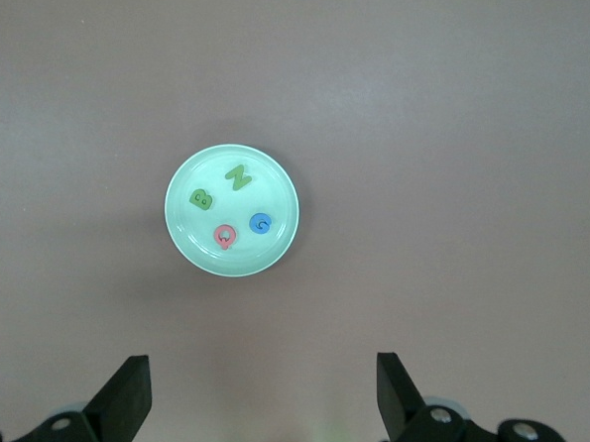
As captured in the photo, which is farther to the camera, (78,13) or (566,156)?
(566,156)

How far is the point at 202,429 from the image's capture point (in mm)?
658

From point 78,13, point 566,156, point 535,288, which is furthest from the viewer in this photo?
point 535,288

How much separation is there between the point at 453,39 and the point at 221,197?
1.323ft

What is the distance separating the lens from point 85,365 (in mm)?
637

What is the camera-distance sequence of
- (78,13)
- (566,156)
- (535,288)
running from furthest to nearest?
(535,288), (566,156), (78,13)

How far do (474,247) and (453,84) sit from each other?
24.6cm

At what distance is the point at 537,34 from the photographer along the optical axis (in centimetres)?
53.8

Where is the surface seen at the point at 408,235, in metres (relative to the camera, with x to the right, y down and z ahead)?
(0.174, 0.022, 0.594)

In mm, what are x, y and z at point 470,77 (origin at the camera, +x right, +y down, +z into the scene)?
(251, -205, 550)

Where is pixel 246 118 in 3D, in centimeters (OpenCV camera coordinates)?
(-7.2, -15.1, 56.2)

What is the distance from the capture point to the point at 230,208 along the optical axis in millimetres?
583

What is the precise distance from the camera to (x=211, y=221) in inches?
23.08

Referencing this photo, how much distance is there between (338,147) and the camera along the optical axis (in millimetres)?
569

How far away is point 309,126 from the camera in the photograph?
1.850 feet

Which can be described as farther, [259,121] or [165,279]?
[165,279]

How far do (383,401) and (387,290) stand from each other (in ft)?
1.59

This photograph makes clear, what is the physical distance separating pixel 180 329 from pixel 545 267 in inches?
23.21

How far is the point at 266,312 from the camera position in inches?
24.33

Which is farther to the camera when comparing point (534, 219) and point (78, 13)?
point (534, 219)

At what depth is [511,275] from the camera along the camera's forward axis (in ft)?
1.98

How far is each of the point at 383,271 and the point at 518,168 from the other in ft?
0.82

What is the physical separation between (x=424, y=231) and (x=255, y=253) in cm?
26.3
